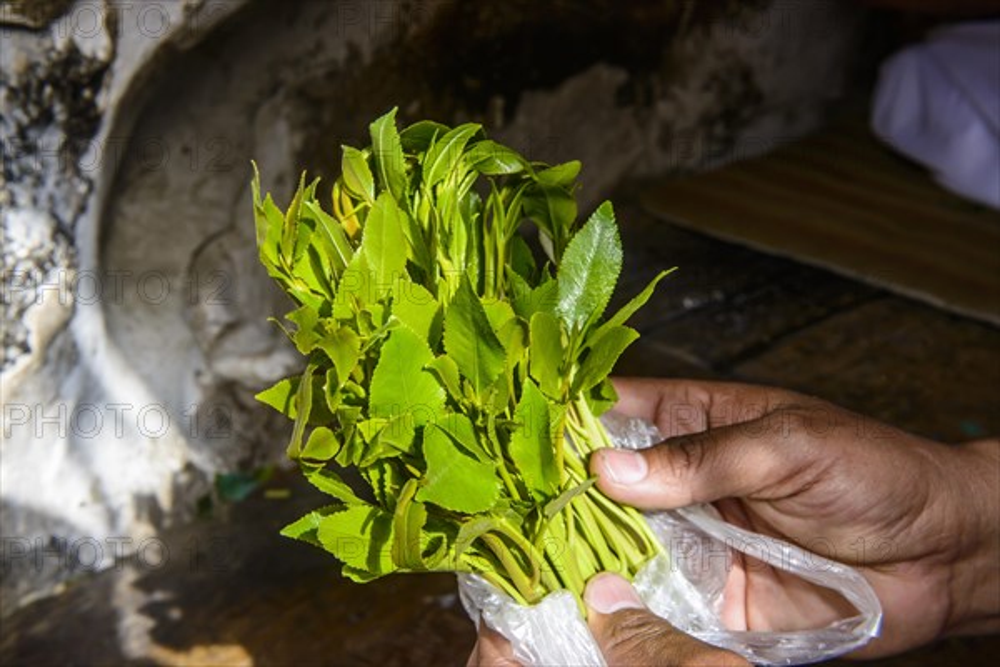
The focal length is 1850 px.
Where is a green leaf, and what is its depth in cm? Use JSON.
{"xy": [589, 270], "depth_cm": 63.3}
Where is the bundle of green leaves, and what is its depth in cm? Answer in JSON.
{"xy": [454, 364], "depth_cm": 59.5}
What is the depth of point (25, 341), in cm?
87.3
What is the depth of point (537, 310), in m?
0.62
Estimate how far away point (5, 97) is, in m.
0.83
